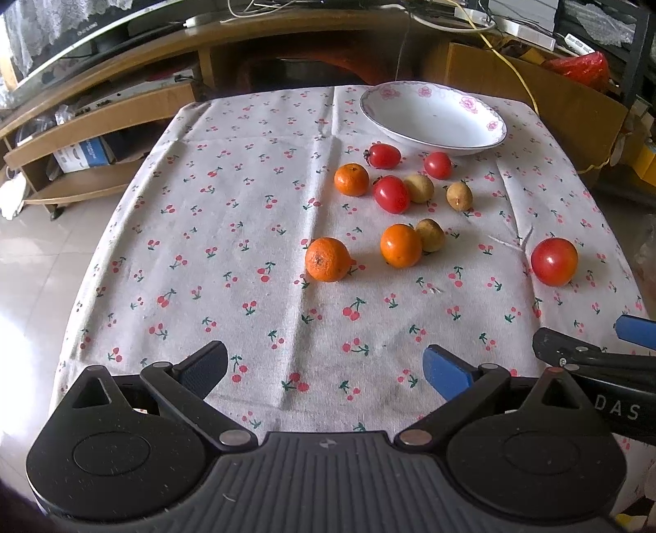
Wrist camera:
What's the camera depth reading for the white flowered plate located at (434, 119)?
34.4 cm.
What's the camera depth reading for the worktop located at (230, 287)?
23.1 cm.
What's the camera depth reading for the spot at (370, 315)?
21.4 cm.
